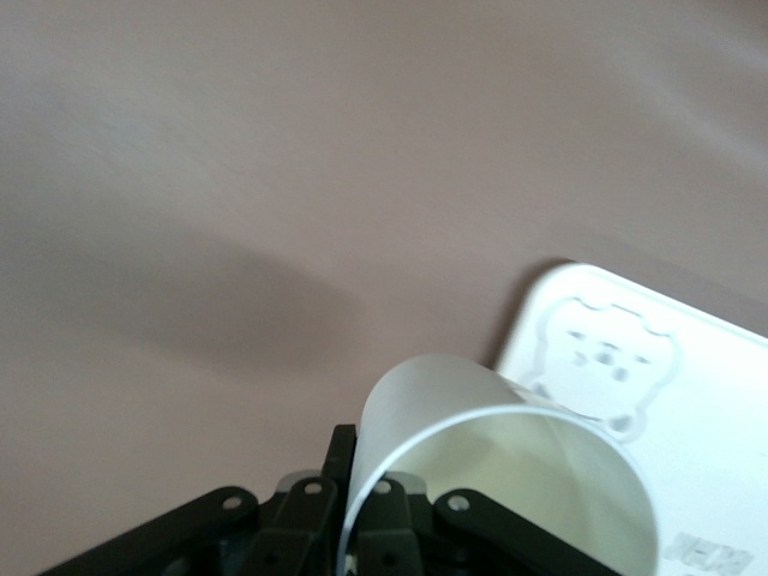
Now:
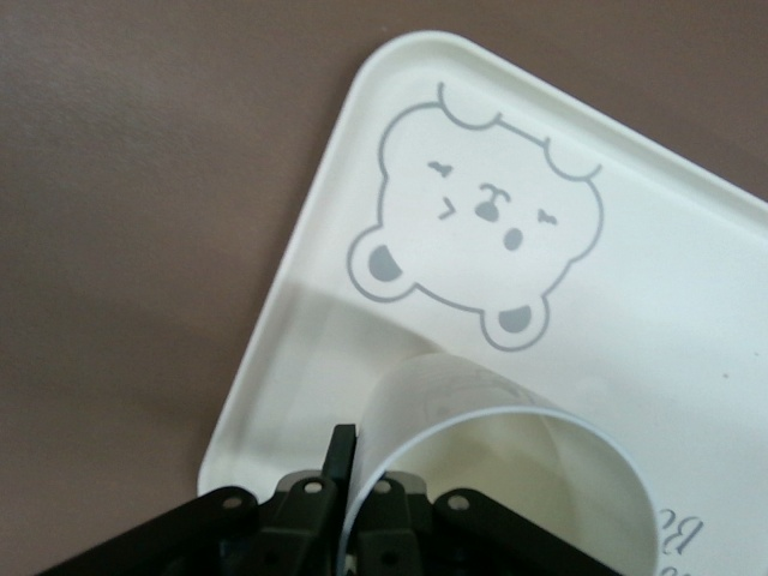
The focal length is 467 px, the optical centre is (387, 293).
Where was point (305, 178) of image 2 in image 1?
[494, 344]
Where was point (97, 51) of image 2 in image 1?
[380, 279]
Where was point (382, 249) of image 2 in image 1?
[540, 384]
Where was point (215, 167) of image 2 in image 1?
[442, 341]
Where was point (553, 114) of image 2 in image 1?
[647, 298]
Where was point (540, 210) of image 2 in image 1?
[637, 356]
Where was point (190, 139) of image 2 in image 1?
[428, 326]
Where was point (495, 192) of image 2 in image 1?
[609, 347]
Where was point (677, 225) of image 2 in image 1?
[726, 359]
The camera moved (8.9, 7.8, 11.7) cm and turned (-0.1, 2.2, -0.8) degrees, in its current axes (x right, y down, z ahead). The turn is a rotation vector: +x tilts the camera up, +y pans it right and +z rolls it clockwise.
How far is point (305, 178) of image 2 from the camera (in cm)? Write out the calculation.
In image 1: (494, 344)
Lens distortion: small
Without the rotation = (494, 344) rotated by (0.1, -2.2, 0.8) degrees = (475, 344)
Disparity in x = 475 − 305 = 170 px
Pixels from centre = 475 − 387 = 88 px
Depth = (focal length × move right − pixels from centre × move ahead) / disparity = (467 × 8.9 − 88 × 11.7) / 170 = (4156.3 − 1029.6) / 170 = 3126.7 / 170 = 18.4 cm
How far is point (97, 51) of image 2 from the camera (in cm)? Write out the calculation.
In image 1: (380, 279)
Lens distortion: small
Without the rotation = (380, 279) rotated by (0.1, -2.2, 0.8) degrees = (362, 278)
Disparity in x = 362 − 97 = 265 px
Pixels from centre = 362 − 387 = -25 px
Depth = (focal length × move right − pixels from centre × move ahead) / disparity = (467 × 8.9 − (-25) × 11.7) / 265 = (4156.3 − (-292.5)) / 265 = 4448.8 / 265 = 16.8 cm
